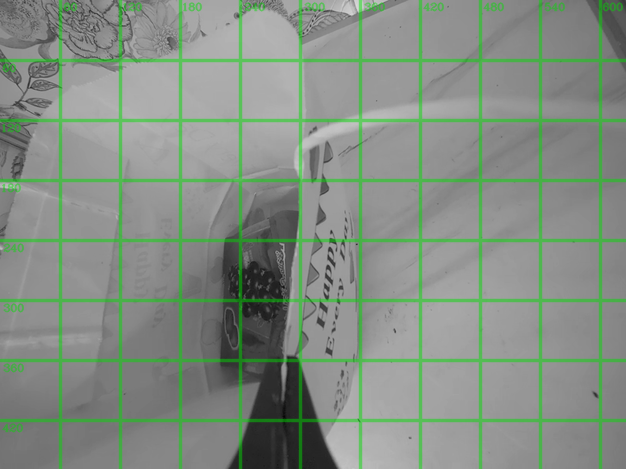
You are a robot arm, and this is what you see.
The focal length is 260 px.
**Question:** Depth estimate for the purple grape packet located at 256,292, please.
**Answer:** 25.1cm

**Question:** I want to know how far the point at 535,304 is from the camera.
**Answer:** 28.5cm

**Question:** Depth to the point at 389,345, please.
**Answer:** 30.8cm

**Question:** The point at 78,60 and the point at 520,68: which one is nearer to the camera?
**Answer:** The point at 520,68

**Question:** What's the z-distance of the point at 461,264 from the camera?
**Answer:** 30.8cm

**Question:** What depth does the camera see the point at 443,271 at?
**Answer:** 31.1cm

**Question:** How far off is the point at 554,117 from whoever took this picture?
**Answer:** 31.8cm

